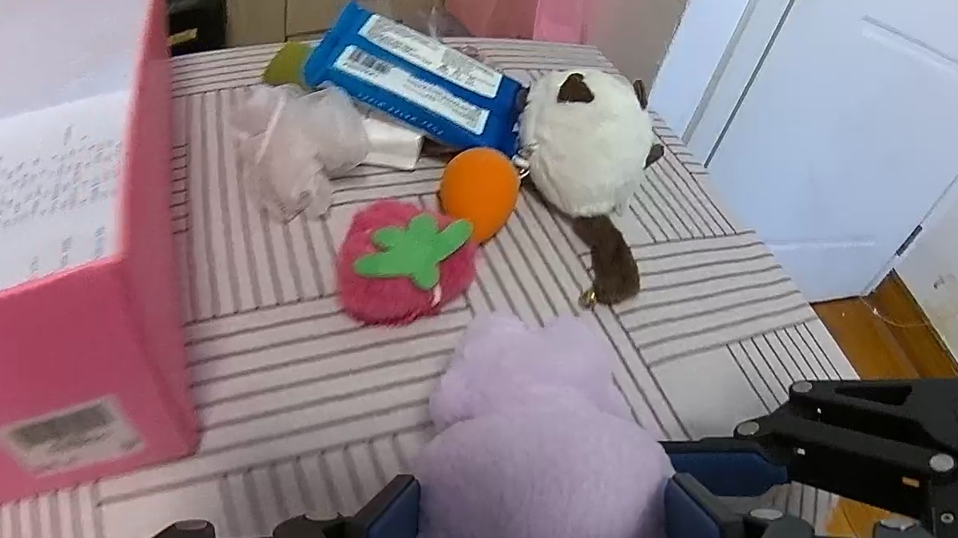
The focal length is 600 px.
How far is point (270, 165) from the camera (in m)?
0.263
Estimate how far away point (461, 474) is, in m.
0.147
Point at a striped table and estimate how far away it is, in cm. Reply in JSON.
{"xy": [291, 382], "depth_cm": 23.3}
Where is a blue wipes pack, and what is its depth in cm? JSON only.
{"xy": [420, 82], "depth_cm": 30.7}
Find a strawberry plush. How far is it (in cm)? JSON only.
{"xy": [403, 262], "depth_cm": 24.3}
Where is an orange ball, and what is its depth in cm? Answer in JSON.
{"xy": [480, 190], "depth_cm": 28.8}
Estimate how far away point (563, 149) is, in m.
0.306
